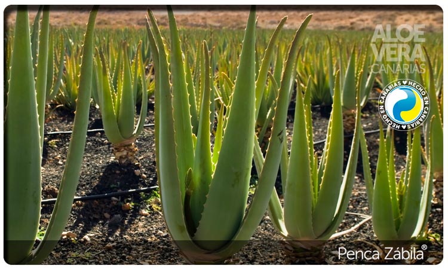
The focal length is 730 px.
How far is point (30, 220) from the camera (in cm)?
158.4
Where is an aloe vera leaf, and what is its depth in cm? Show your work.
Pixel: (21, 147)
Edges: (21, 6), (21, 260)
Size in pixels = 260 − 6 = 254 px
True size ≈ 54.0 cm
Distance from the camera = focal length × true size ÷ size in pixels = 730 × 54.0 ÷ 254 = 155.2 cm
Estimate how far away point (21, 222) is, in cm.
157.9
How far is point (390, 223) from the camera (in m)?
1.965
